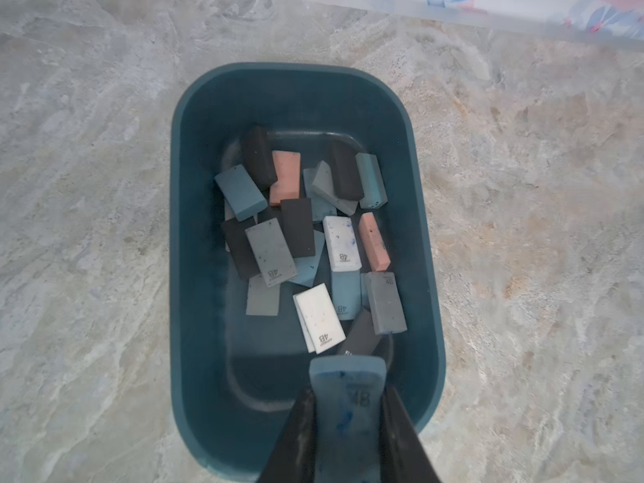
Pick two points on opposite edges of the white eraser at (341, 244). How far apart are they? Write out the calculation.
Real size ~ 4.5 cm
Opposite edges: (335, 216), (347, 271)
Size in pixels = sqrt((347 - 335)**2 + (271 - 216)**2) = 56 px
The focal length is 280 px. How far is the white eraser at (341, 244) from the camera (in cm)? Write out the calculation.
Depth = focal length * real size / size in pixels = 280 * 4.5 / 56 = 22.5 cm
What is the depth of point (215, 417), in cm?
17.4
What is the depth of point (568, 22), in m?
0.38
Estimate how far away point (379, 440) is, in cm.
8.7
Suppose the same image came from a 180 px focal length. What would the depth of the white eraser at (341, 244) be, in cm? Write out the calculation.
Depth = focal length * real size / size in pixels = 180 * 4.5 / 56 = 14.5 cm
